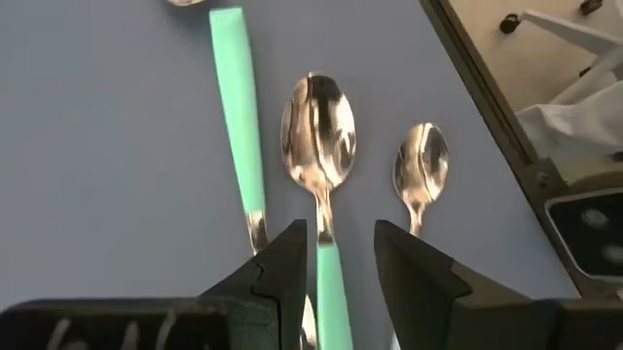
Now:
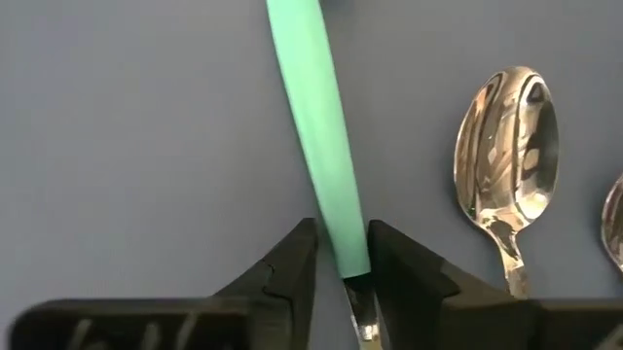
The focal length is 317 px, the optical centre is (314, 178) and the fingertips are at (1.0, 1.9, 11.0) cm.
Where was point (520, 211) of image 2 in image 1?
[323, 172]
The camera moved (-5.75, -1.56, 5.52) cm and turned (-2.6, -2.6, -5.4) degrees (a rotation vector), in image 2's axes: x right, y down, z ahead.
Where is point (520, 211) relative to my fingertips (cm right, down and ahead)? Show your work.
Same point in image 1: (323, 172)
Lens distortion: small
Without the rotation = (323, 172) rotated by (2.6, 2.6, 5.4) degrees = (339, 159)
Parallax in x = 339 - 520 = -181 px
Pixels from centre = 339 - 314 = 25 px
Depth = (focal length · move right - pixels from centre · move ahead) / parallax = (317 · (-5.75) - 25 · 5.52) / (-181) = (-1822.75 - 138) / (-181) = -1960.75 / (-181) = 10.8 cm
Right of the camera = (x - centre x) · depth / focal length = (520 - 314) · 10.8 / 317 = 7.0 cm
Down from the camera = (y - centre y) · depth / focal length = (211 - 178) · 10.8 / 317 = 1.1 cm
Offset = (right, down, depth) - fingertips = (7.0, 1.1, 10.8) - (1.0, 1.9, 11.0) = (6.0, -0.8, -0.2) cm
Between the fingers? no
